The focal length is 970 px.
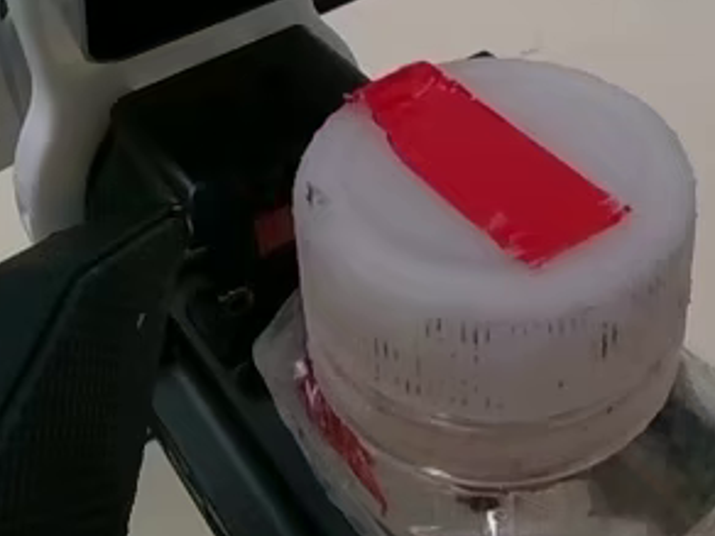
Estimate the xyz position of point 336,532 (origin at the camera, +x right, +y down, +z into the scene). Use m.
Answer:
(-0.002, 0.029, 0.110)

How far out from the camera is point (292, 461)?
113 mm

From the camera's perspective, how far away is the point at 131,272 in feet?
0.280

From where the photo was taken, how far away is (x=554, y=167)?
9.1 centimetres

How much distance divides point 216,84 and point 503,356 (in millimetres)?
75

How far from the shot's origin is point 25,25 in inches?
5.02

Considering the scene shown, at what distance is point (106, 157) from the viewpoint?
0.146m

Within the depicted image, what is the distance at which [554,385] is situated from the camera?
8.9 centimetres

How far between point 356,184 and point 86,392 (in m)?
0.032

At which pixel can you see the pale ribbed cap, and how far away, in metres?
(493, 219), 0.088 metres

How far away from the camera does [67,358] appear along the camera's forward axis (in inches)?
2.90

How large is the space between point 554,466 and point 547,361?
0.84 inches

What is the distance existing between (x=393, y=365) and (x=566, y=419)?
0.019 metres

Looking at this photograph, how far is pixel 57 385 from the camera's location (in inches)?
2.82

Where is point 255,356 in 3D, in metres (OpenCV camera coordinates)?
(-0.012, 0.011, 0.123)
